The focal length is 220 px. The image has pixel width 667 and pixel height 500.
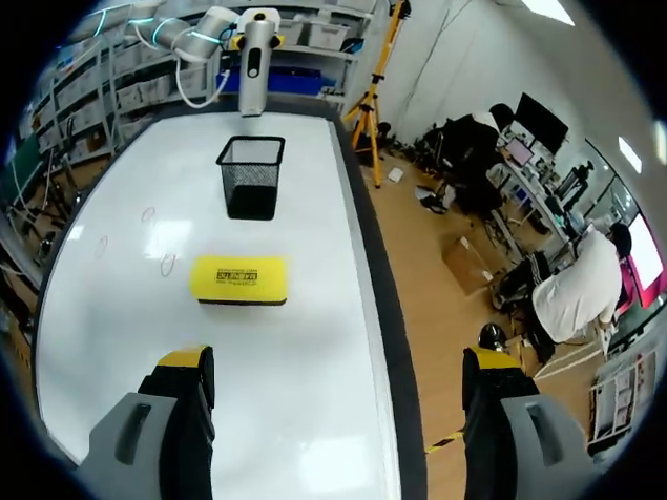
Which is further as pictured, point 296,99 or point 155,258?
point 296,99

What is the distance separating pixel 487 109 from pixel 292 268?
133.61 inches

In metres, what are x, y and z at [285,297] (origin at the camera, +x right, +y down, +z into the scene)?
(-0.051, 0.050, 0.224)

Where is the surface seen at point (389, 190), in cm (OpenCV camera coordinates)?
(46.8, -50.4, 178.8)

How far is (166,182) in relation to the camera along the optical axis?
12.18 inches

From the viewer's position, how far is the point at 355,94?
75.14 inches

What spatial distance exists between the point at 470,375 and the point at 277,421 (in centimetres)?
18.8

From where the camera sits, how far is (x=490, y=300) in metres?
1.34

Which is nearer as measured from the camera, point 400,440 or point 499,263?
point 400,440

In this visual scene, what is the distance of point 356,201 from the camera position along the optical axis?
14.87 inches

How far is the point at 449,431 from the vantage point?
0.76 meters

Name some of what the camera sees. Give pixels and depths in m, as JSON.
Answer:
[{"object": "eraser", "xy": [236, 279], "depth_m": 0.219}]

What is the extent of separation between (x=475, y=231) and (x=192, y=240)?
2.16m

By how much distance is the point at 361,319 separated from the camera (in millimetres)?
249

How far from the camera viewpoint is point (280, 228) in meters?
0.30

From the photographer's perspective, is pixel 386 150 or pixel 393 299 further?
pixel 386 150

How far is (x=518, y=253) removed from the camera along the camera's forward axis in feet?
4.95

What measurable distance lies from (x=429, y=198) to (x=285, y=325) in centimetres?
189.9
